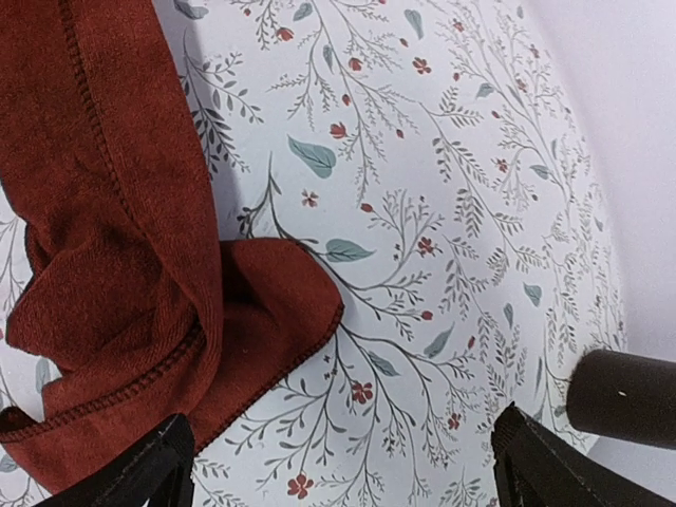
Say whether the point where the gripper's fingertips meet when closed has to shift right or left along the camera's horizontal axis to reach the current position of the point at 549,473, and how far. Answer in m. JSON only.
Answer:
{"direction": "right", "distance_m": 0.046}

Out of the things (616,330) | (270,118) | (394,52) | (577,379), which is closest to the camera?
(270,118)

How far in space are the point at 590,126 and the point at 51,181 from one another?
52.3 cm

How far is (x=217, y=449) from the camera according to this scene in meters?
0.177

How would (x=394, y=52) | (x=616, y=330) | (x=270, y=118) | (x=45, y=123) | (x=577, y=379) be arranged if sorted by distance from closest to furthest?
(x=45, y=123) < (x=270, y=118) < (x=394, y=52) < (x=577, y=379) < (x=616, y=330)

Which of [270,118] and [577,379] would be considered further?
[577,379]

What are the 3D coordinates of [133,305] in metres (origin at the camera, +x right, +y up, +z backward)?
(-0.093, -0.025, -0.143)

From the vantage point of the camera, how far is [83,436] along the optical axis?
0.127 m

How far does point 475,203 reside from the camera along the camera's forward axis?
263 mm

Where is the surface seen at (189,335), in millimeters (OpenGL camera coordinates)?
(-67, -38, -149)

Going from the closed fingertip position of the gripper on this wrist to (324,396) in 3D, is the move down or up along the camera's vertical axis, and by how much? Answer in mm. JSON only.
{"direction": "down", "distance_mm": 36}

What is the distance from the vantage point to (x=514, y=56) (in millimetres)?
306

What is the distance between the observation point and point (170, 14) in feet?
0.577

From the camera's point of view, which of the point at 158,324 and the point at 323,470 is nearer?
the point at 158,324

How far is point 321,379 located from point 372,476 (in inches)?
3.44

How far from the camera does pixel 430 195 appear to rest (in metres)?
0.245

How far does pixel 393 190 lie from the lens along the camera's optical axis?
9.16 inches

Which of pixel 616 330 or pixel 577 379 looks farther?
pixel 616 330

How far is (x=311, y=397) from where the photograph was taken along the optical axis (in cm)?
20.2

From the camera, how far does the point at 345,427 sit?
0.211 m

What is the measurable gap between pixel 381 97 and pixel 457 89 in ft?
0.260

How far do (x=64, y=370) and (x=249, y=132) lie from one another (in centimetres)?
16.0

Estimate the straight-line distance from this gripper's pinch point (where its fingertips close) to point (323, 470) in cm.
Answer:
14.1

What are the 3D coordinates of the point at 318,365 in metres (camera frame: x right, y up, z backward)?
(-0.013, -0.068, -0.206)

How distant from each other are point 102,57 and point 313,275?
161 mm

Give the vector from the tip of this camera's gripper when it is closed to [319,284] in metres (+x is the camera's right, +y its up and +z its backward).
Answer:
(-0.012, 0.035, -0.092)
